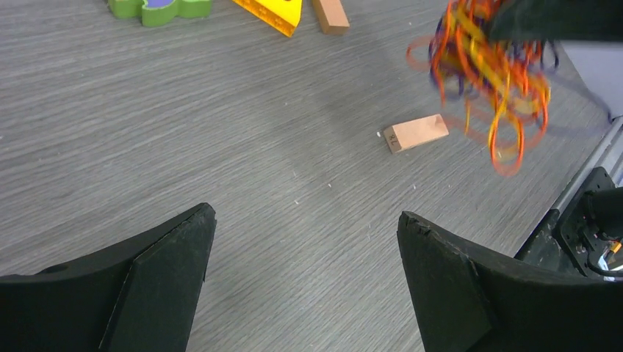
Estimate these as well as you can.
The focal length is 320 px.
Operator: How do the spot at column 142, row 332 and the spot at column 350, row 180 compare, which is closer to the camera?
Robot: spot at column 142, row 332
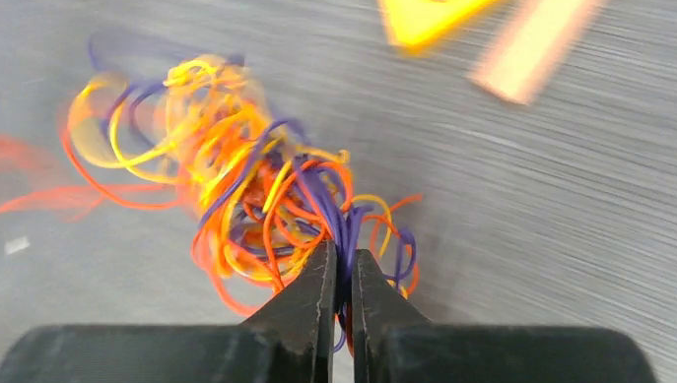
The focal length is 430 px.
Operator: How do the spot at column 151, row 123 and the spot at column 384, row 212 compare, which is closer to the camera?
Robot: spot at column 384, row 212
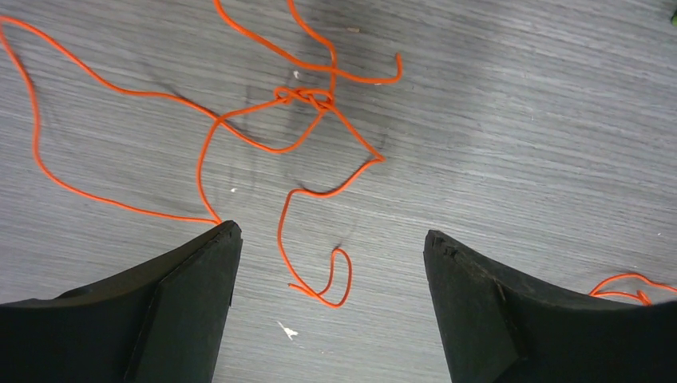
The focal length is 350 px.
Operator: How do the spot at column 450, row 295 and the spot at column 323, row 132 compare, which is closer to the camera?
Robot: spot at column 450, row 295
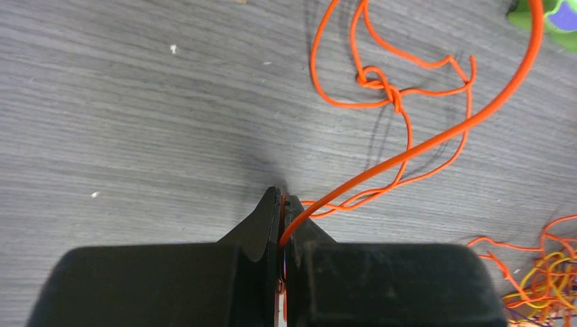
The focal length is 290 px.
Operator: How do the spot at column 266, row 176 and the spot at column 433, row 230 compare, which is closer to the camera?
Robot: spot at column 266, row 176
